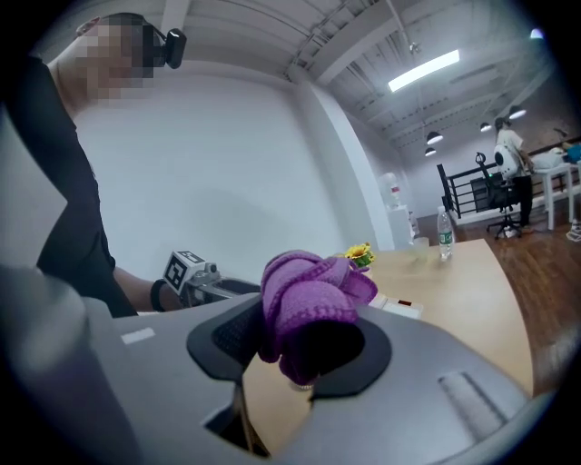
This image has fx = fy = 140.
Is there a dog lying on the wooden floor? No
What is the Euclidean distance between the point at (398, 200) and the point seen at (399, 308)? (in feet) 5.8
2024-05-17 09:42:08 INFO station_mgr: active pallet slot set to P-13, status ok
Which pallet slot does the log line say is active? P-13
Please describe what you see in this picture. A gripper holds a bunched-up purple cloth over a light wooden table, with a person in dark clothes on the left and a bright room with a white wall, an office chair and another person in the background.
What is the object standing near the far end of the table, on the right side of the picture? A clear plastic bottle
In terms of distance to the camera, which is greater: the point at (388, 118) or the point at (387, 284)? point at (388, 118)
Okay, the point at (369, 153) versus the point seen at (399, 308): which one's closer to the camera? point seen at (399, 308)
